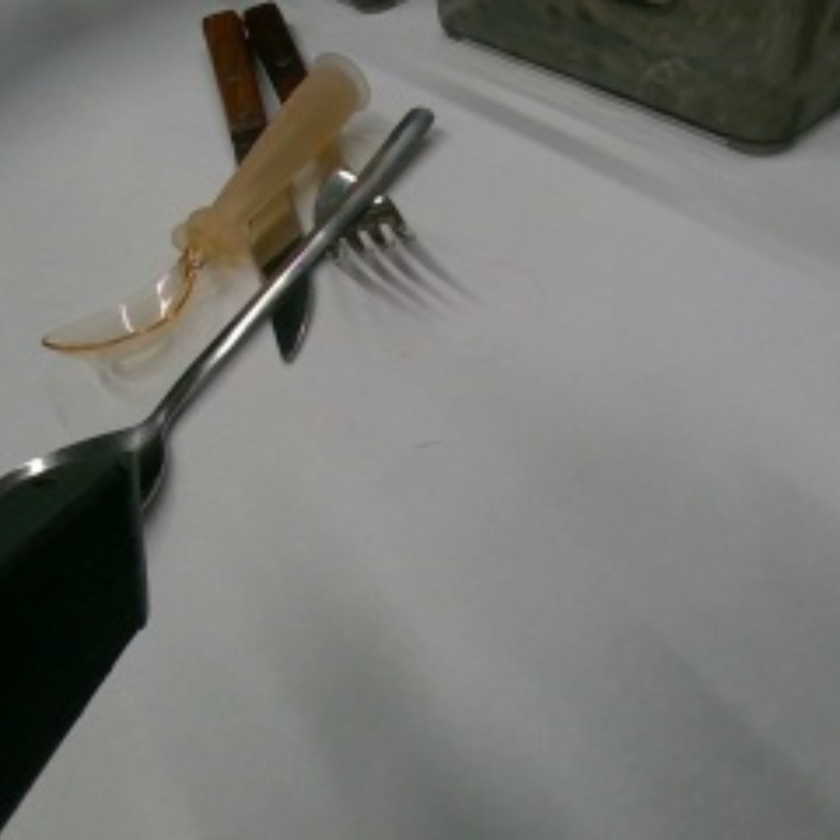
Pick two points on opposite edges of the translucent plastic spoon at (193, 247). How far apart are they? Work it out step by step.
True span ≈ 11.7 cm
Edges: (90, 352), (362, 79)
Apparent span = √((362 - 90)² + (352 - 79)²) = 385 px
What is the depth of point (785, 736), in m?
0.115
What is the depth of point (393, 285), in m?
0.200
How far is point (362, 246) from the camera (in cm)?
21.0
